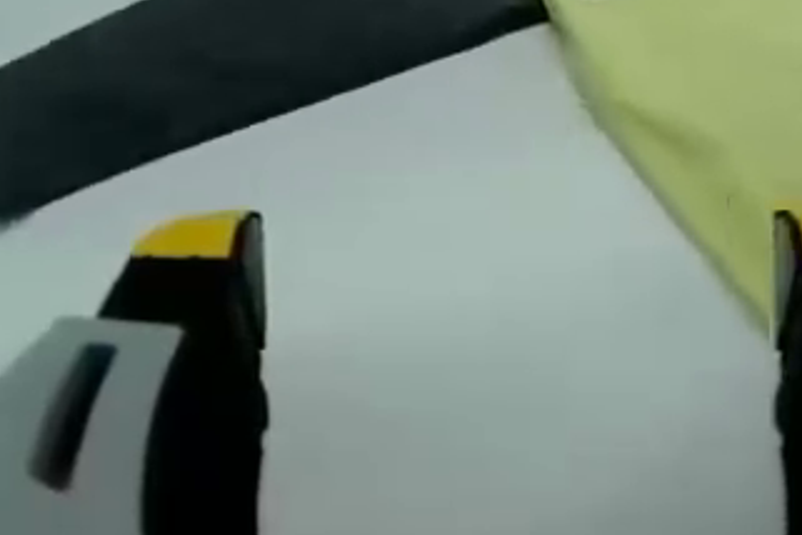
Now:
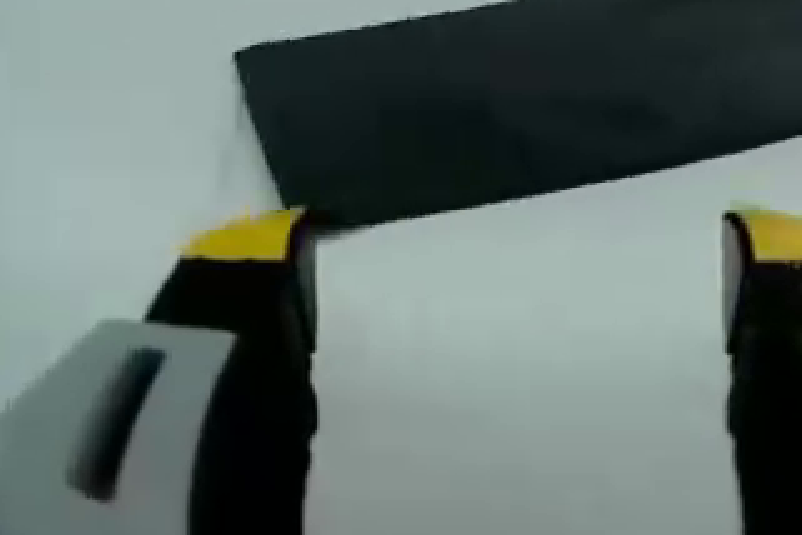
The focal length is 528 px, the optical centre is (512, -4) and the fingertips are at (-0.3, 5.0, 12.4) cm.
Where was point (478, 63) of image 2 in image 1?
[131, 51]
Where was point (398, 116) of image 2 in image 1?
[62, 113]
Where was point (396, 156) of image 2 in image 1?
[58, 147]
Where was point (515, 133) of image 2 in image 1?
[158, 103]
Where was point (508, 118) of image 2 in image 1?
[153, 92]
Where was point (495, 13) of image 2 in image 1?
out of view
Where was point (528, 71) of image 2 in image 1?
[172, 48]
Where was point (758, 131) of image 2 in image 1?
[401, 57]
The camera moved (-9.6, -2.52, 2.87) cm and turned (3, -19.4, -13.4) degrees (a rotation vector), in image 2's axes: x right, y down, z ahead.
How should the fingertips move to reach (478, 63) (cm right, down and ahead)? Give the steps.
Match in image 1: (131, 51)
Lens distortion: too large to triangulate
Estimated depth ~ 22.8 cm
Right of the camera = (x - centre x) * depth / focal length = (478 - 512) * 22.8 / 528 = -1.5 cm
Down from the camera = (y - centre y) * depth / focal length = (63 - (-4)) * 22.8 / 528 = 2.9 cm
Offset = (right, down, depth) - fingertips = (-1.5, 2.9, 22.8) - (-0.3, 5.0, 12.4) = (-1.2, -2.1, 10.4) cm
Between the fingers? no
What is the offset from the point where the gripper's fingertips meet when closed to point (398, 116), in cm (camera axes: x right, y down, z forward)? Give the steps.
Match in image 1: (62, 113)
Lens distortion: too large to triangulate
Estimated depth ~ 19.5 cm
Right of the camera ~ -4.4 cm
Down from the camera ~ 4.6 cm
Offset = (right, down, depth) - fingertips = (-4.4, 4.6, 19.5) - (-0.3, 5.0, 12.4) = (-4.1, -0.4, 7.1) cm
Between the fingers? no
